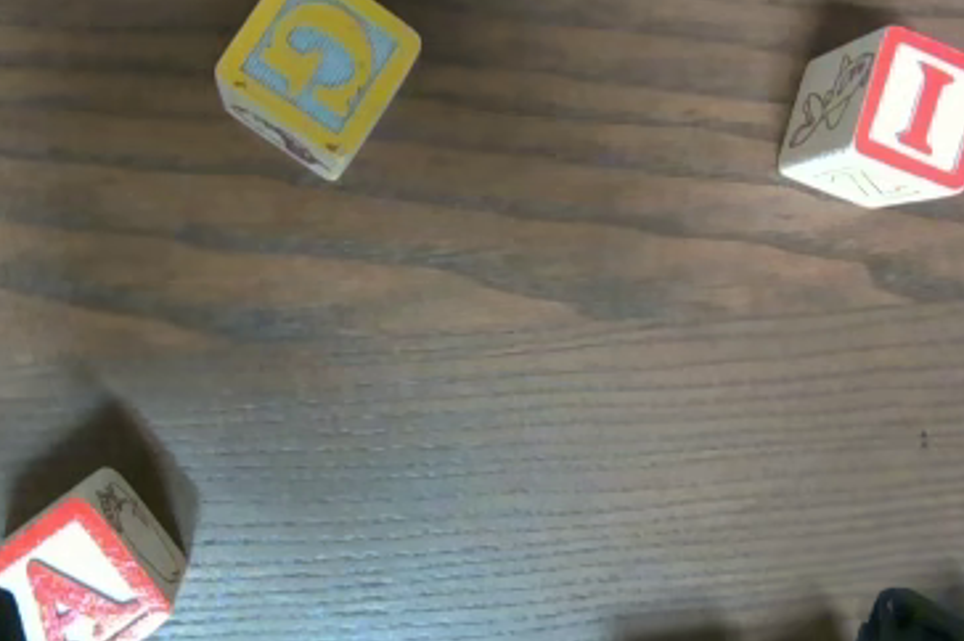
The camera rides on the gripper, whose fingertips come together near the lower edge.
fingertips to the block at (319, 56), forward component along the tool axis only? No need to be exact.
Roughly 0.10 metres.
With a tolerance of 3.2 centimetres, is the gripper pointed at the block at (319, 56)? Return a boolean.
false
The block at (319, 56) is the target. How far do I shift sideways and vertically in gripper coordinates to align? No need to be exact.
Left by 0.02 metres, then up by 0.05 metres.
